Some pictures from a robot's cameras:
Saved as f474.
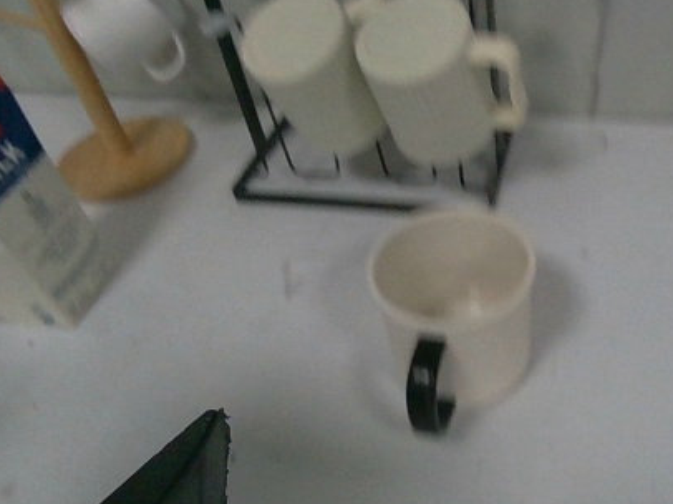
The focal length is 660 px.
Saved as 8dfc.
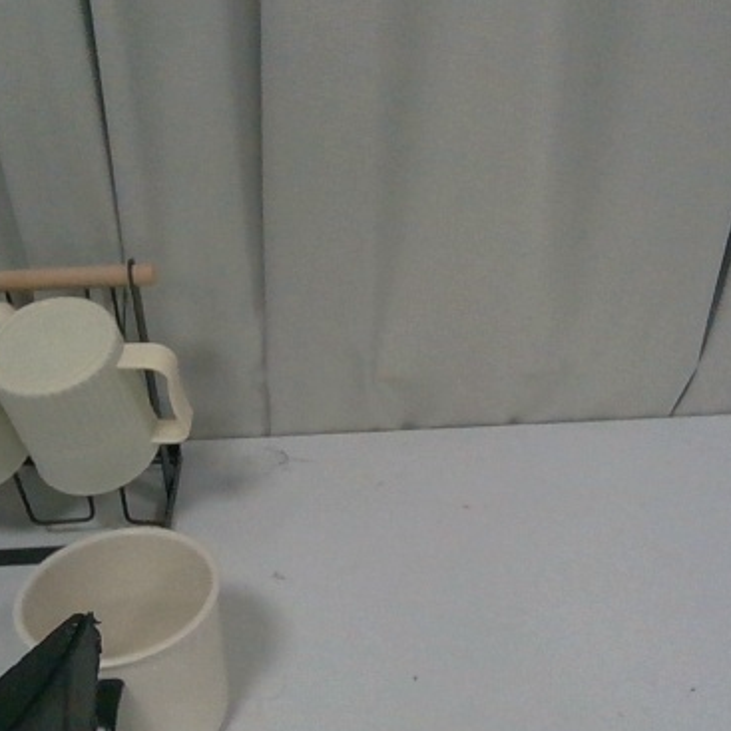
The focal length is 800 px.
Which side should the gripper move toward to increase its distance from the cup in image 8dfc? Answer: right
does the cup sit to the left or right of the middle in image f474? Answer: right
